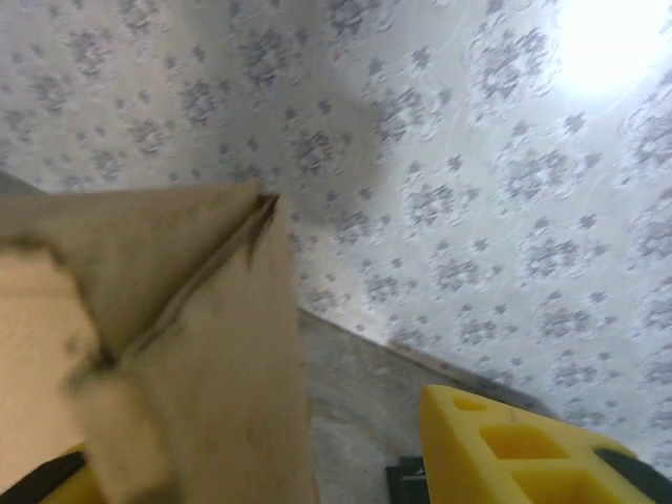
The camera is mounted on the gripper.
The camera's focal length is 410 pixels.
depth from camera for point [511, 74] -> 0.277 metres, roughly.
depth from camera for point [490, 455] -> 0.061 metres, roughly.
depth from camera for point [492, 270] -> 0.391 metres, roughly.
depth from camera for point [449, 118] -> 0.311 metres, roughly.
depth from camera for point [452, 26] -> 0.270 metres, roughly.
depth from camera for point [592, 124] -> 0.281 metres, roughly.
